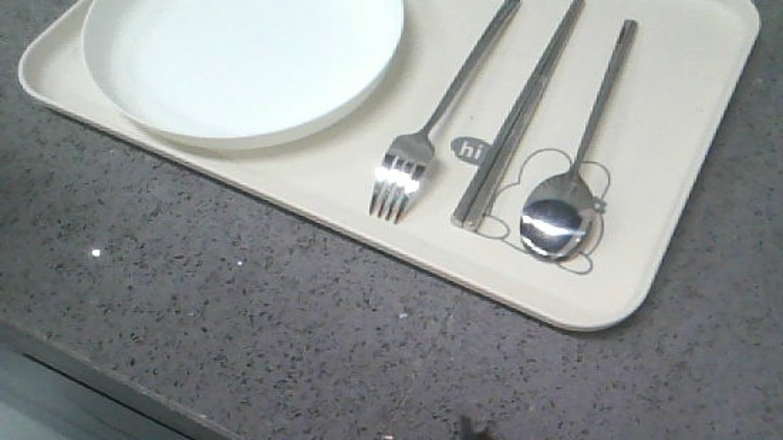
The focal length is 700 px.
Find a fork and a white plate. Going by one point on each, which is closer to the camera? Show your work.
Fork: pixel (408, 155), depth ~ 36.8 cm
White plate: pixel (213, 61), depth ~ 41.4 cm
Depths: 36.8 < 41.4
Closer: fork
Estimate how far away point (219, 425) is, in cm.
31.4
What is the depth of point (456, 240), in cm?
35.9
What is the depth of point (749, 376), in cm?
32.3
